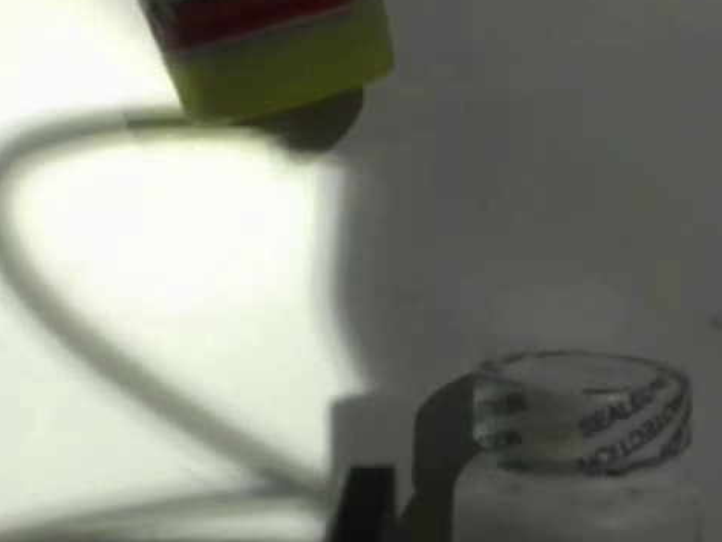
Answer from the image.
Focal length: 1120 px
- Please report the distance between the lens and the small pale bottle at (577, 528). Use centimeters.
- 17.9 centimeters or so.
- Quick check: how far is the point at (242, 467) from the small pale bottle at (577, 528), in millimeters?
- Estimated: 79 millimeters.
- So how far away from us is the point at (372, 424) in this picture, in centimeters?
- The depth is 22.9 centimeters.
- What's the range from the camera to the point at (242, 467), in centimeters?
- 23.1 centimeters.
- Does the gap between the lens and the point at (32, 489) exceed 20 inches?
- no
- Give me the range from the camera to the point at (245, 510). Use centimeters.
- Approximately 23.3 centimeters.
